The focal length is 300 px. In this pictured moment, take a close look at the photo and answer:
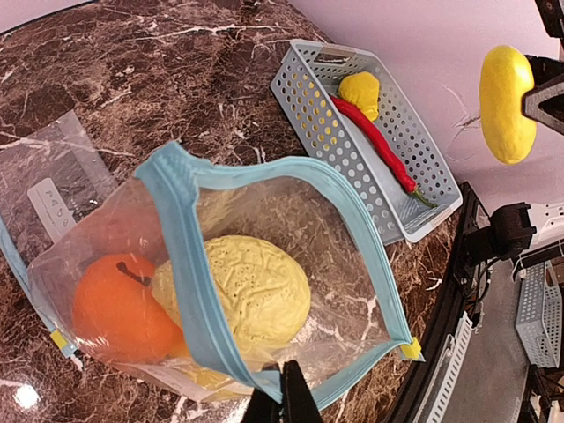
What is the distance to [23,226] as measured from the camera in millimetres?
204

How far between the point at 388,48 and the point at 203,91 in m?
0.467

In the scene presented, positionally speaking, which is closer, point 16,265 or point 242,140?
point 16,265

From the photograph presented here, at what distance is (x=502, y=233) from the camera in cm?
41.1

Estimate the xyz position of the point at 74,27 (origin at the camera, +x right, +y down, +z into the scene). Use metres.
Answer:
(-0.272, -0.251, 0.295)

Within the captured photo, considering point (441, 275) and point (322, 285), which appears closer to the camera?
point (322, 285)

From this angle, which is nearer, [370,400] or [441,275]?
[370,400]

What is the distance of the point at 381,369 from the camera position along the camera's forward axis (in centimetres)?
32.5

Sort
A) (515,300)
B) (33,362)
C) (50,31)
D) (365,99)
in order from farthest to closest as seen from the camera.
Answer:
1. (515,300)
2. (365,99)
3. (50,31)
4. (33,362)

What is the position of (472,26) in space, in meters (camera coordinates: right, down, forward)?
(0.404, -0.378, 0.442)

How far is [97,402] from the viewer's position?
184 mm

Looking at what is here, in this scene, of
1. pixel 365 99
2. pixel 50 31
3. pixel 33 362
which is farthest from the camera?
pixel 365 99

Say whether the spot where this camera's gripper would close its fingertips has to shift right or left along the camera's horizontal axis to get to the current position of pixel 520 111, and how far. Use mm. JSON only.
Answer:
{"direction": "right", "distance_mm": 192}

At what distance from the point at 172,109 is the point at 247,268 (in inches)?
10.18

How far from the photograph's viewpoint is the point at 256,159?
355mm

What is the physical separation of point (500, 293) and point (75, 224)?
797mm

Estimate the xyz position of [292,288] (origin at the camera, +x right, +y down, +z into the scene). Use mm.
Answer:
(8, 36, 139)

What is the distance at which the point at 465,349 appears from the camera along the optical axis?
0.420 metres

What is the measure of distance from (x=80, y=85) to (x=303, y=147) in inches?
11.59

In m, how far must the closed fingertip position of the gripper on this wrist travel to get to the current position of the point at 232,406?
0.193

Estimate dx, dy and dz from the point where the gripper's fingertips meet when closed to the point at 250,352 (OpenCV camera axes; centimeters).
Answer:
(-1.3, 1.0, 3.6)

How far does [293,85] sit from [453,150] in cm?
48.7

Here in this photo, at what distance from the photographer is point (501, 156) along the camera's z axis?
0.212 metres

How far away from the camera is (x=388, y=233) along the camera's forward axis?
323mm

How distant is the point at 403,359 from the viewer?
343 millimetres

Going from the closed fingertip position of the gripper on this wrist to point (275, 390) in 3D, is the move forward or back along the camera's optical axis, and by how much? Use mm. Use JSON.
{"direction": "back", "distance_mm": 20}

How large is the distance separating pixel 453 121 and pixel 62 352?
786 mm
